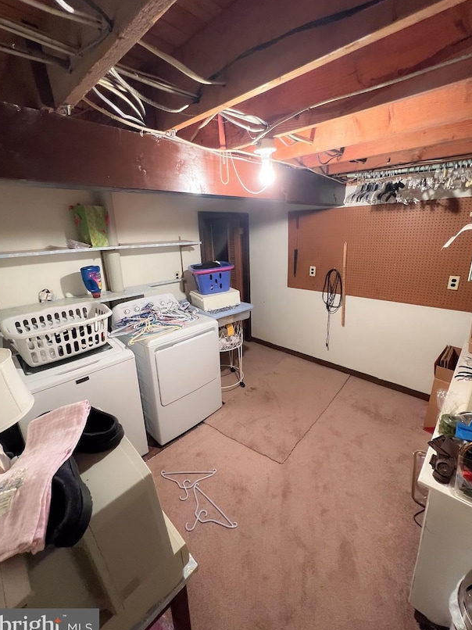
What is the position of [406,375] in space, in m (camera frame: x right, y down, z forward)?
(1.81, 0.64, 2.82)

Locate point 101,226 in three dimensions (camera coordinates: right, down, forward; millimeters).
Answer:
(-1143, -756, 2291)

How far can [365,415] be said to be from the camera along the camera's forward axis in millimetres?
2615

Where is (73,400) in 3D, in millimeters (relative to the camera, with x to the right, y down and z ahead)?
(-1038, 544, 1745)

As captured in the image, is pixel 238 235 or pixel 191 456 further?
pixel 238 235

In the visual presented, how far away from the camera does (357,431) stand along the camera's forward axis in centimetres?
243

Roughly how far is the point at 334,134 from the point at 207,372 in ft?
6.59

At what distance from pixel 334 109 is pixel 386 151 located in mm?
824

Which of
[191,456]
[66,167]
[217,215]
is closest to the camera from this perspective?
[66,167]

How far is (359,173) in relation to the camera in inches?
95.2

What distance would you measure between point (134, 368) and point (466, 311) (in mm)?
2864

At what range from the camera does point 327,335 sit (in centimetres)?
334

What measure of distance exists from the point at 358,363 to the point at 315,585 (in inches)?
86.3

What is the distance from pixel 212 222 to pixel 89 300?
195 centimetres

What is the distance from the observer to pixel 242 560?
1551mm

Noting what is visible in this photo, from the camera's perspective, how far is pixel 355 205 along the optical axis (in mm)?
2760

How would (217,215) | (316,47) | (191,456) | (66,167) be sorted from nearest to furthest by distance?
(316,47)
(66,167)
(191,456)
(217,215)

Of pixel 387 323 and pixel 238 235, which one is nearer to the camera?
pixel 387 323

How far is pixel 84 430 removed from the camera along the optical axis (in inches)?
42.6

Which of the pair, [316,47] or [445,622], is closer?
[316,47]

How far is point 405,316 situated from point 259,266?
193 cm

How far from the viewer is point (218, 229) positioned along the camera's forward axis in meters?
3.74

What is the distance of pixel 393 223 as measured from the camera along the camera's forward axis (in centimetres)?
258
